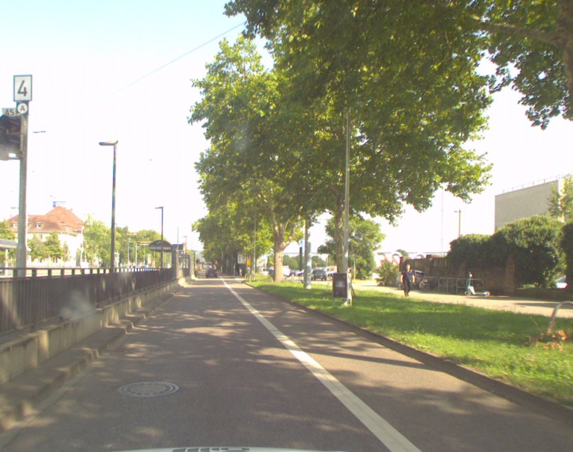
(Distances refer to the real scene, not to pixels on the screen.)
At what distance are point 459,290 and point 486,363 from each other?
2196 centimetres

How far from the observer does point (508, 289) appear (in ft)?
89.5

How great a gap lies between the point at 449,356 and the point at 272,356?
8.95 feet

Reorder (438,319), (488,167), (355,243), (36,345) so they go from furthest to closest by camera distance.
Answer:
(355,243), (488,167), (438,319), (36,345)

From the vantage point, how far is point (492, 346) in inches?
342

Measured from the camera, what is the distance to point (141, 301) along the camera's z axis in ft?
55.1

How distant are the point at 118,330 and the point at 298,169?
1711 cm

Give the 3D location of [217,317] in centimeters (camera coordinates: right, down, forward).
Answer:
(-220, 279, 1449)

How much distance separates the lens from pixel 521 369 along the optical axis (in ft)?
21.7

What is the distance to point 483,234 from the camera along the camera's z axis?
3037cm

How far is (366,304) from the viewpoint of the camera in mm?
17631

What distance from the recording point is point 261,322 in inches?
524

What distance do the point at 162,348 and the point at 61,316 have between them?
2003 mm

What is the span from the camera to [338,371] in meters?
7.02

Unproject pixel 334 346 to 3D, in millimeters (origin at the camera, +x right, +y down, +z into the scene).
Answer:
(837, 2277, 9254)

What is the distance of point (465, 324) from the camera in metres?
12.1

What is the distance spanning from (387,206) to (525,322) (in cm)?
1688

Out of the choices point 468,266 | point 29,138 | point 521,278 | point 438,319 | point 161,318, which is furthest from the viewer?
point 468,266

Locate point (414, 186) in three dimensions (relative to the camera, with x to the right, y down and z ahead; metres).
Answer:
(5.78, -1.75, 24.46)

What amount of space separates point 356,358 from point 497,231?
21.8 metres

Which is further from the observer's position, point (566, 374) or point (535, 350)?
point (535, 350)

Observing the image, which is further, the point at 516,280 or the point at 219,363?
the point at 516,280

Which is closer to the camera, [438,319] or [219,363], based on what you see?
[219,363]
